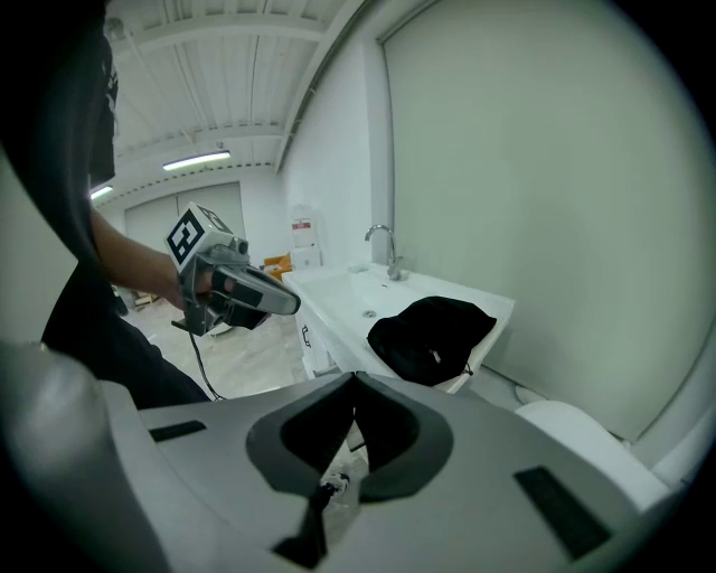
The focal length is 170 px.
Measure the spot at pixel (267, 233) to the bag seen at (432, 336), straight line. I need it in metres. Roughly 4.306 m.
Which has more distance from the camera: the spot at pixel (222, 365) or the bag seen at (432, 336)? The spot at pixel (222, 365).
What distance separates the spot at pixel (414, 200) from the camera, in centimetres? Roughly 82.0 cm.
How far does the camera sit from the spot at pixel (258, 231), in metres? Roughly 3.575 m.
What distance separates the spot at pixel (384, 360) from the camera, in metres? Roughly 0.315 m.
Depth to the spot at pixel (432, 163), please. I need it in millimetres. Roughly 669 mm.
